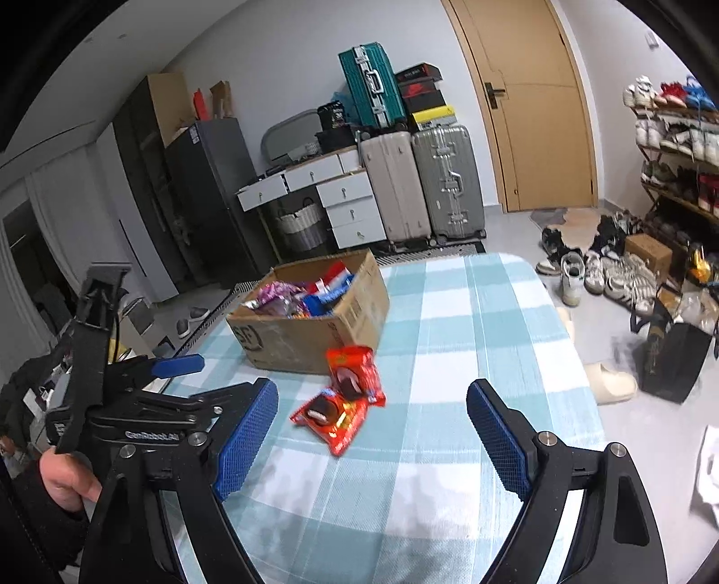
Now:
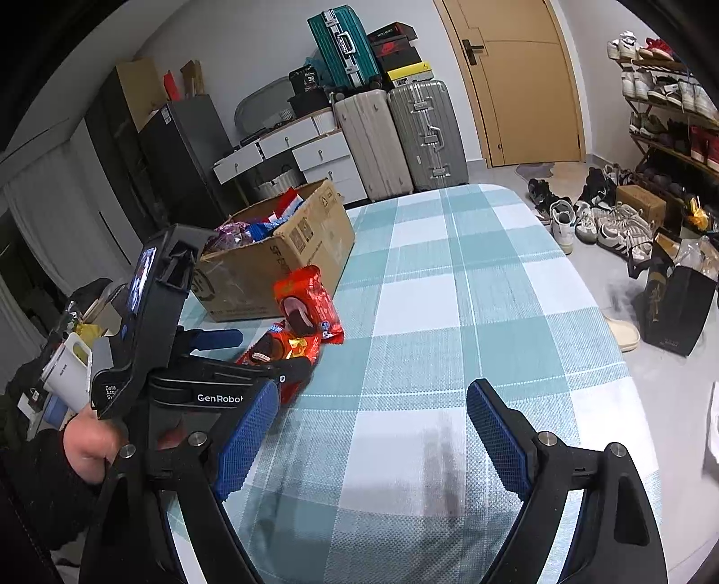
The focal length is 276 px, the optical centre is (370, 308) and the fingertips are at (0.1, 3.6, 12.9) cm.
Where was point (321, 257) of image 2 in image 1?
[367, 329]
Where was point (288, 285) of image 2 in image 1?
[341, 357]
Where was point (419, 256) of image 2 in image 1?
[447, 330]
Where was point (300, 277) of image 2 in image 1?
[354, 352]
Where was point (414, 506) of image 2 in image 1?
[435, 537]
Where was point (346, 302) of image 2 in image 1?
[385, 369]
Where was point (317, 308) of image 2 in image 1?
[367, 379]
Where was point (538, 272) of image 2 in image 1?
[544, 353]
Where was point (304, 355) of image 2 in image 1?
[354, 416]
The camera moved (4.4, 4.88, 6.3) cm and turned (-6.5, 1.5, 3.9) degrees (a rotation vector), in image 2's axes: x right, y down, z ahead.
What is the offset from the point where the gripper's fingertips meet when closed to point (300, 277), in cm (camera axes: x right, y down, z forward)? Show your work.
Match in image 1: (354, 352)
Lens distortion: small
With the camera's turn undone = (354, 352) rotated by (6.5, -1.5, -3.9) degrees = (349, 322)
Disparity in x = 349 - 300 = 49 px
Pixels from centre = 349 - 370 = -21 px
Depth = (focal length * move right - pixels from centre * move ahead) / disparity = (276 * 4.4 - (-21) * 6.3) / 49 = (1214.4 - (-132.3)) / 49 = 1346.7 / 49 = 27.5 cm
Right of the camera ~ -7.2 cm
Down from the camera ~ -3.2 cm
From the fingertips = (right, down, depth) - fingertips = (-7.2, -3.2, 27.5) - (0.1, 3.6, 12.9) = (-7.3, -6.8, 14.6) cm
Between the fingers? no
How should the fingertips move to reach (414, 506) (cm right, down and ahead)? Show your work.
Match in image 1: (435, 537)
Lens distortion: too large to triangulate
Depth by eye ~ 14.4 cm
Right of the camera ~ 2.8 cm
Down from the camera ~ 12.9 cm
From the fingertips = (right, down, depth) - fingertips = (2.8, 12.9, 14.4) - (0.1, 3.6, 12.9) = (2.7, 9.3, 1.5) cm
Between the fingers? no
